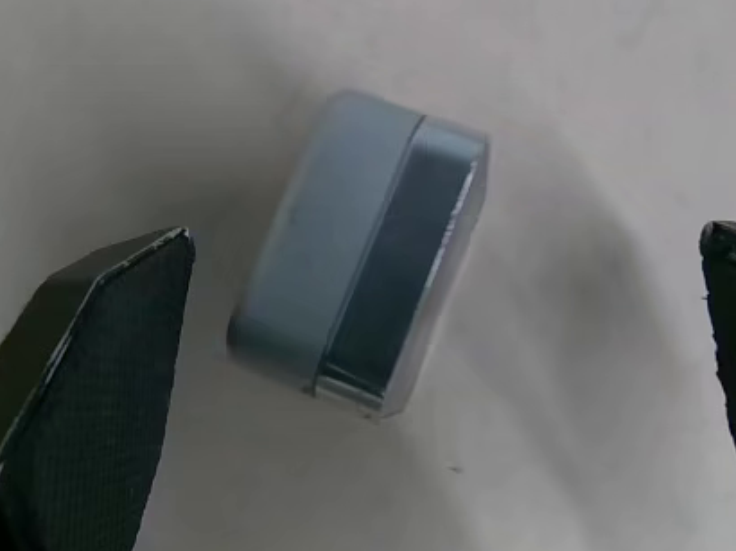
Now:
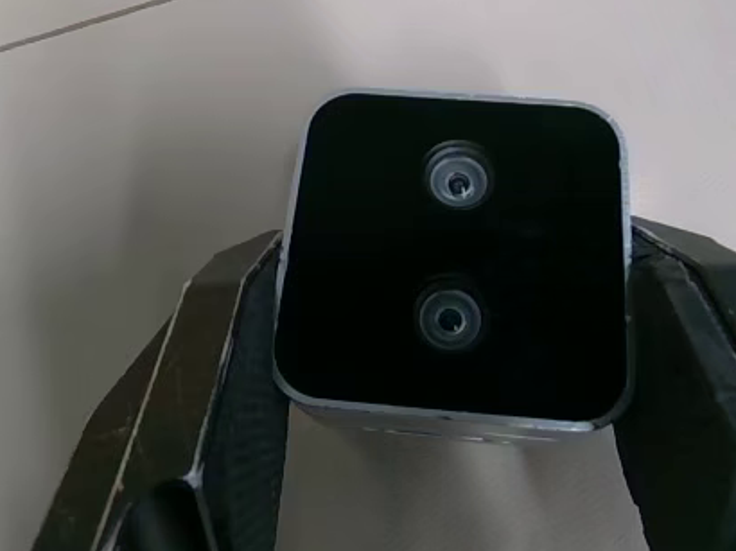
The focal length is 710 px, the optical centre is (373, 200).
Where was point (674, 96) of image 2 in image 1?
out of view
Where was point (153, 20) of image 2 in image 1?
out of view
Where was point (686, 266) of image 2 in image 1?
on the gripper
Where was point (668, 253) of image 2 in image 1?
on the gripper
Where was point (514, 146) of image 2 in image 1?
out of view
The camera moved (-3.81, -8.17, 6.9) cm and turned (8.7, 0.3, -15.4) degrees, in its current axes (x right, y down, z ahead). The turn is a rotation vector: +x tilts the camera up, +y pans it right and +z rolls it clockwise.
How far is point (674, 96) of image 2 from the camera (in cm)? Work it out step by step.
In image 1: out of view, so can't triangulate
Depth ≈ 12.4 cm
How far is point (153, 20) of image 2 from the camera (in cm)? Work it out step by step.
In image 1: out of view, so can't triangulate
Depth ≈ 14.1 cm
